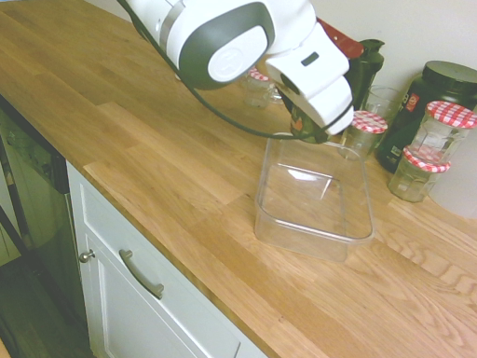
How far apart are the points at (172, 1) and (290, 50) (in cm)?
14.3
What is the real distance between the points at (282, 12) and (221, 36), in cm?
7.7
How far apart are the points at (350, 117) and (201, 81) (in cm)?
20.1
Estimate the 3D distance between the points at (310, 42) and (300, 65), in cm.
2.8
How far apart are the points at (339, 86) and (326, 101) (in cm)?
2.2
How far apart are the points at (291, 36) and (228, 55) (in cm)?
8.9
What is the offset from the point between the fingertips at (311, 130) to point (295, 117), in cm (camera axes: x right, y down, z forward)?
-2.2, -2.2, 1.4
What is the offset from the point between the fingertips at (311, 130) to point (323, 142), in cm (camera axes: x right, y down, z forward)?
0.7, 2.2, -3.5
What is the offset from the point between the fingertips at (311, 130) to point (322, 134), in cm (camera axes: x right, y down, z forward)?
-0.3, 1.3, -5.9
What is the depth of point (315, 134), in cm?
55.8
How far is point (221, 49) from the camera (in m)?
0.360
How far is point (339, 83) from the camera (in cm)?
42.6
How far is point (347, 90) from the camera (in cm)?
42.7
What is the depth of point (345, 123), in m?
0.455
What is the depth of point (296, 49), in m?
0.418
